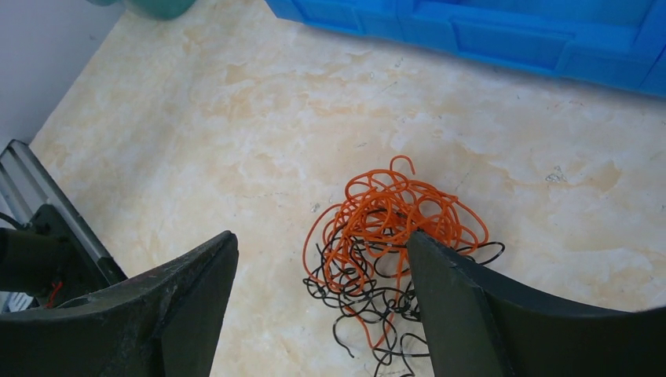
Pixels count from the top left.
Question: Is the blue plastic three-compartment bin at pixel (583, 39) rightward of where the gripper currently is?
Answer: Yes.

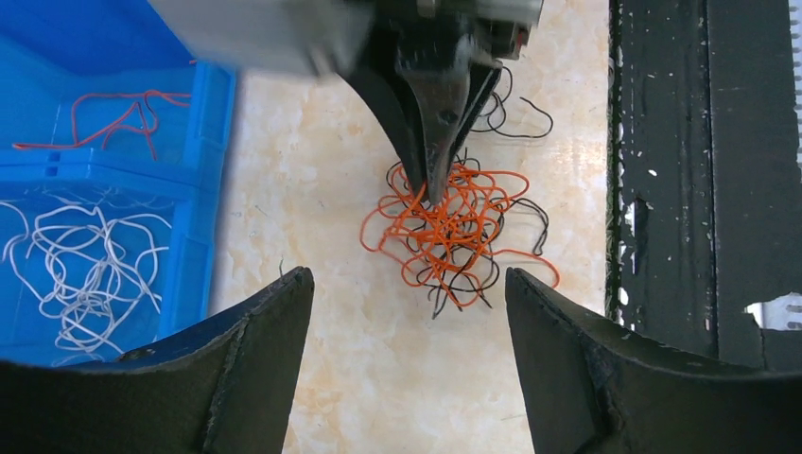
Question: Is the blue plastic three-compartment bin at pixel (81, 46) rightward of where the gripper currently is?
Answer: No.

